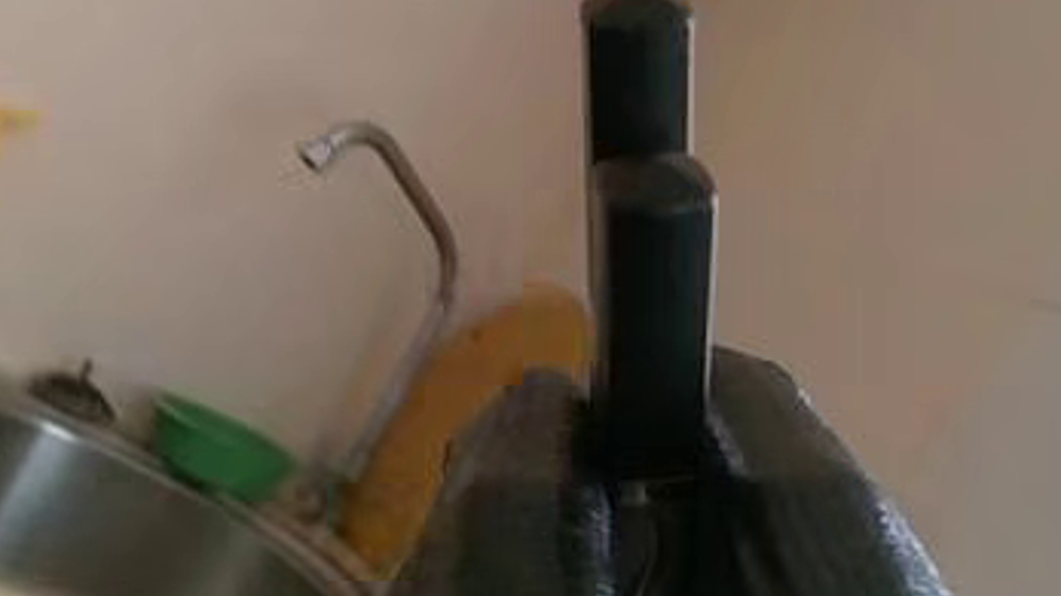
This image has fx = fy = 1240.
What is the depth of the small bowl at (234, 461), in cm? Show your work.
Actual size ≈ 10.9 cm
Edges: (158, 423), (278, 483)
Apparent size = √((278 - 158)² + (483 - 423)²) = 134 px
Depth = focal length · actual size / apparent size = 1240 · 10.9 / 134 = 100.9 cm
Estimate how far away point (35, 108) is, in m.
0.945
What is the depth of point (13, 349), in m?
0.966
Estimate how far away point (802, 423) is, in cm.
8.3
